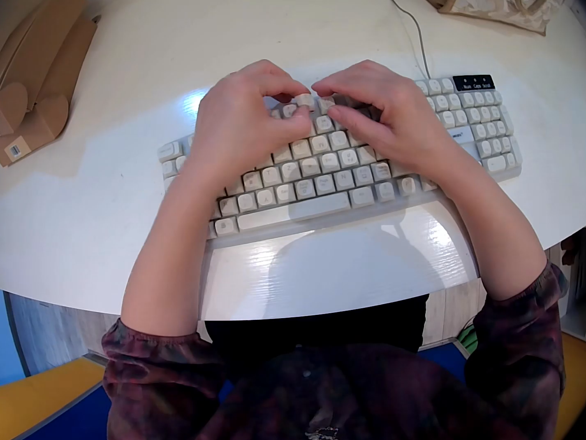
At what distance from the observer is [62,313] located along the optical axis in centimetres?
114.3

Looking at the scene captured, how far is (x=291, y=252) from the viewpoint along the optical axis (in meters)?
0.254

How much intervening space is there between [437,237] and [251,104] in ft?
0.723

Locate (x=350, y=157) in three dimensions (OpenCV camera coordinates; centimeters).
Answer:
(5.4, -5.7, 22.7)

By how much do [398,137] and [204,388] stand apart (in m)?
0.294

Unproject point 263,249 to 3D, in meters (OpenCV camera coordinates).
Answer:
(-0.030, 0.030, 0.256)

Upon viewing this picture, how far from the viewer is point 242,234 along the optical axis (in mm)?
244

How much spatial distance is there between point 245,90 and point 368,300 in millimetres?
225

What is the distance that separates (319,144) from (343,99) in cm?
5.8

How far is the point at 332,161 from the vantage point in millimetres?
229

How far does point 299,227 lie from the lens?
24.3 cm

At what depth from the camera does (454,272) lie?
233mm

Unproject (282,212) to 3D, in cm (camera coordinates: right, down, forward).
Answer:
(-1.0, -0.7, 23.2)

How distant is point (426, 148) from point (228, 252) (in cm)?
21.4

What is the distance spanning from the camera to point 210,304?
25.9cm

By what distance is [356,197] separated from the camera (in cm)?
22.6

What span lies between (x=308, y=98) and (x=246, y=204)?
0.118m

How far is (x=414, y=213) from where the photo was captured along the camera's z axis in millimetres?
240
